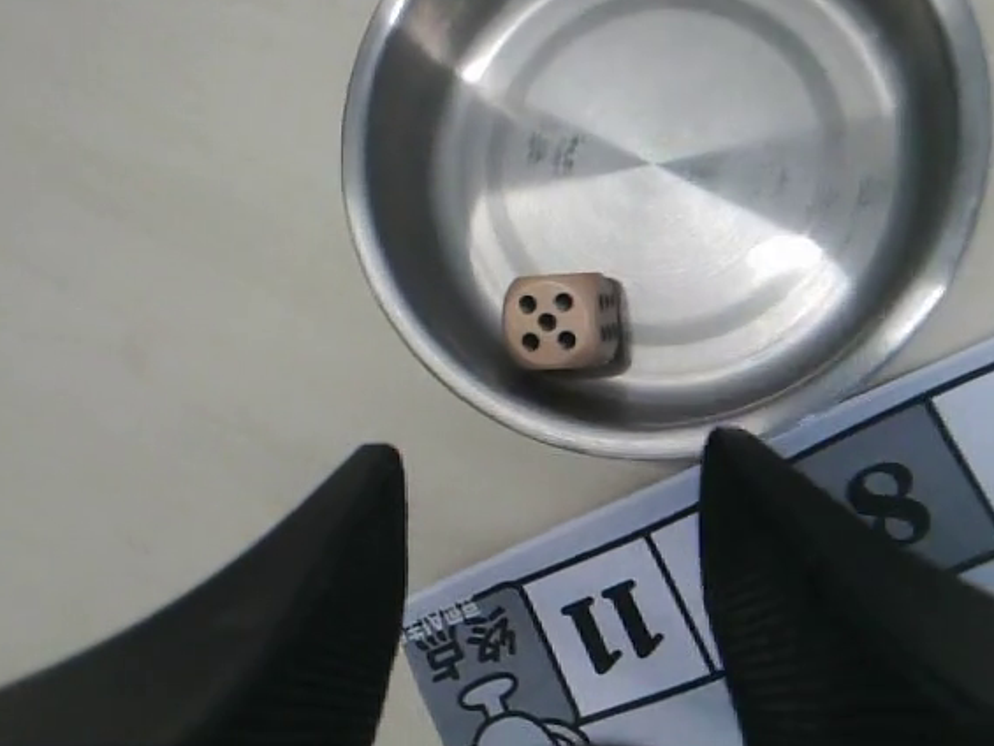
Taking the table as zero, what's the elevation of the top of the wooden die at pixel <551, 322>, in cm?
3.2cm
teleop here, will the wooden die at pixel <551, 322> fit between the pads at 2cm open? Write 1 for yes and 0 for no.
0
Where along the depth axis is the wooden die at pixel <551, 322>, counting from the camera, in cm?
26.3cm
